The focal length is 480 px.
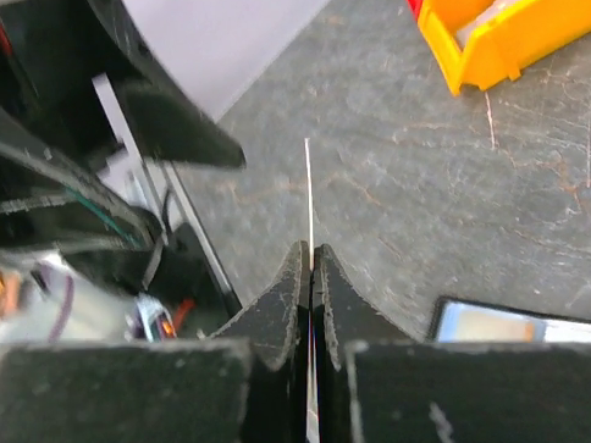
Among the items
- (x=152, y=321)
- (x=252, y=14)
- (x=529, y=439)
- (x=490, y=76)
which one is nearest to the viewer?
(x=529, y=439)

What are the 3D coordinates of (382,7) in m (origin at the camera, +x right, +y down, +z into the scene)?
(0.115, -0.281, 0.610)

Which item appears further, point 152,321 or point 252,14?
point 252,14

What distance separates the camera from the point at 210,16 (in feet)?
2.317

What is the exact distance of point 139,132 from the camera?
10.61 inches

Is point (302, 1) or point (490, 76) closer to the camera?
point (490, 76)

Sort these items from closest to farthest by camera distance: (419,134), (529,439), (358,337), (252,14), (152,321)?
(529,439)
(358,337)
(419,134)
(152,321)
(252,14)

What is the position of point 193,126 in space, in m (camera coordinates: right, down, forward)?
(-0.052, -0.049, 0.247)

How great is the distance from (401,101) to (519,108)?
0.434 ft

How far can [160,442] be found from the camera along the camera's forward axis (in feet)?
0.103

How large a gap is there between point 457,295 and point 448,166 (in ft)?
0.417

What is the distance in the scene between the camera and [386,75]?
55.0cm

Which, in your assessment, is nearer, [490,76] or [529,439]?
[529,439]

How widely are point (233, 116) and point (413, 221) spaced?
36.9cm

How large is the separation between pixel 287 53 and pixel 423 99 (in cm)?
27.6

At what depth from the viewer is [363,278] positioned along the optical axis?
446 mm

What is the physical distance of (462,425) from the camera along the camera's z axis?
0.031 m

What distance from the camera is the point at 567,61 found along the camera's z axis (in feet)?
1.359

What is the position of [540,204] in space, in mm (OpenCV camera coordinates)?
(197, -14, 374)

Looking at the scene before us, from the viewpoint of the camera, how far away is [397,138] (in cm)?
49.6

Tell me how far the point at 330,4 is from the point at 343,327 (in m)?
0.697

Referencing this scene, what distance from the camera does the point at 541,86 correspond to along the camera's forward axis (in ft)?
1.373

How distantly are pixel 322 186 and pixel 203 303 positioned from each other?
7.42 inches
